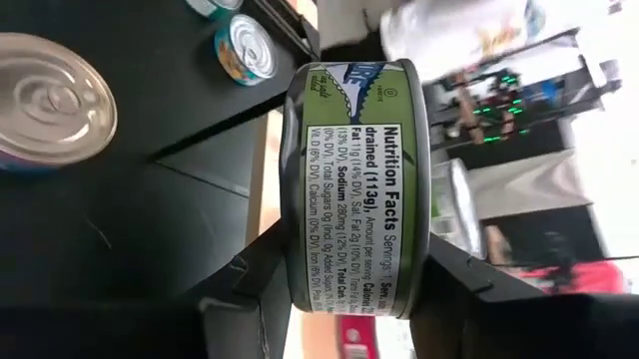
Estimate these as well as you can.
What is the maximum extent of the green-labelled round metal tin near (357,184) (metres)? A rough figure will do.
0.07 m
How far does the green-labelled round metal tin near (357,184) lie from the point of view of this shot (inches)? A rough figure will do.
3 in
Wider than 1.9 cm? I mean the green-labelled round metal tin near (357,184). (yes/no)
Yes
